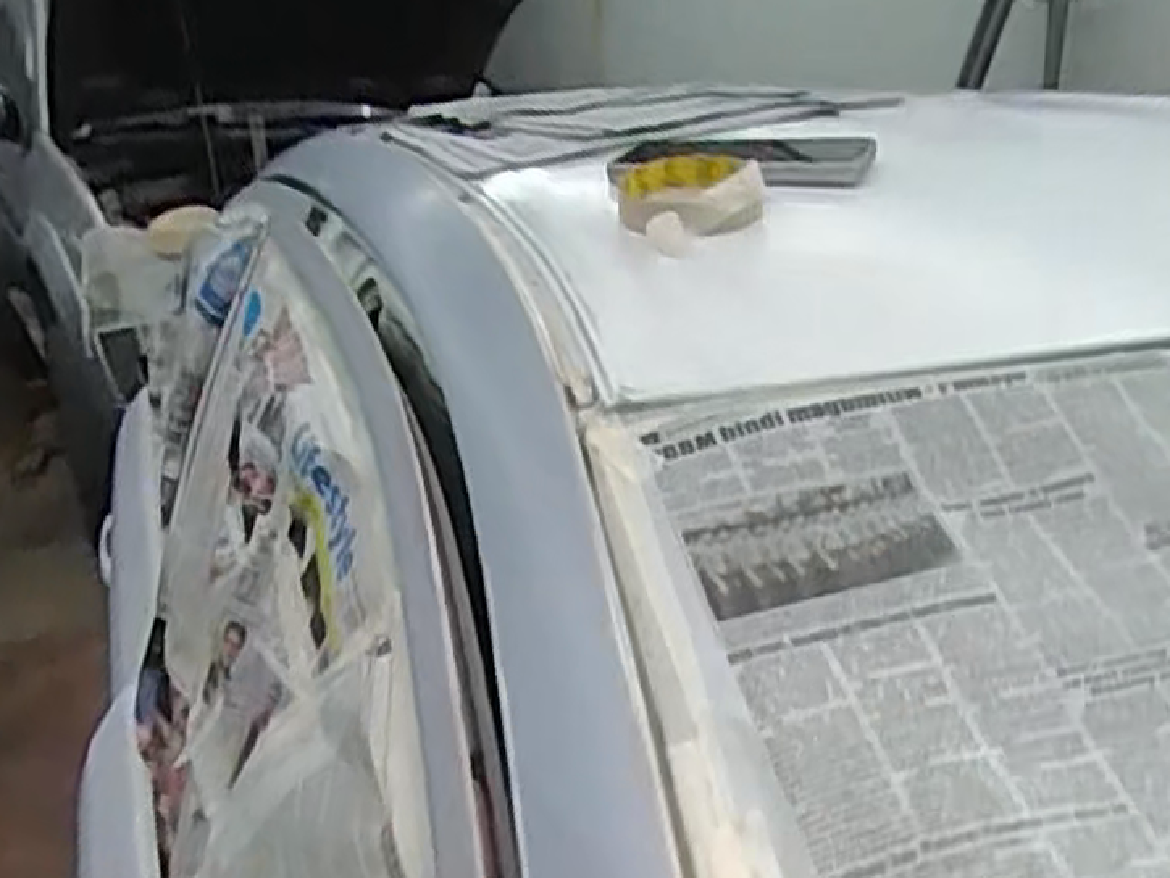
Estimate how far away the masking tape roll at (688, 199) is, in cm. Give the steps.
Endpoints: (616, 203), (765, 203)
True size ≈ 8.5 cm
Size in pixels = 765 − 616 = 149 px
Focal length ≈ 1170 px
Distance from the camera = focal length × true size ÷ size in pixels = 1170 × 8.5 ÷ 149 = 66.7 cm
